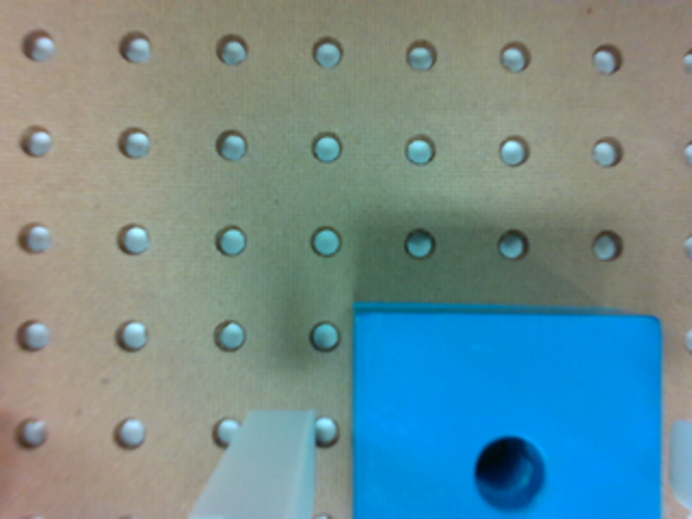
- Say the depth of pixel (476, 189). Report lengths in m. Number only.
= 0.179
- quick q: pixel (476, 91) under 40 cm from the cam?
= yes
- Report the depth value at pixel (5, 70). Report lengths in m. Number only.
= 0.175
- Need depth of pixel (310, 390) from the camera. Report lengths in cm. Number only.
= 17.6
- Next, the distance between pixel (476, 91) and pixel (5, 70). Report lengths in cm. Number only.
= 12.5
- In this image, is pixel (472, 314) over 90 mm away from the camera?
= yes
